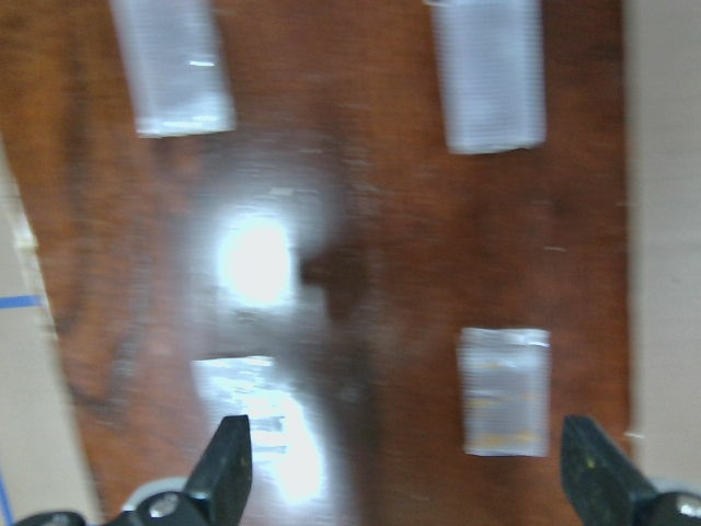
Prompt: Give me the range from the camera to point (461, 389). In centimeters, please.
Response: 23.4 centimeters

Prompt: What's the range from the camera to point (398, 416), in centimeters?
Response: 23.9 centimeters

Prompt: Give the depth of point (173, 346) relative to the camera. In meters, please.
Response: 0.236 meters

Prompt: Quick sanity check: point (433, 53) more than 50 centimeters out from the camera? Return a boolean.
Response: False

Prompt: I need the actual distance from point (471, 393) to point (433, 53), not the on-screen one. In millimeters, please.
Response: 148 millimeters

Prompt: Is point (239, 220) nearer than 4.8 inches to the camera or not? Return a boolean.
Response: False

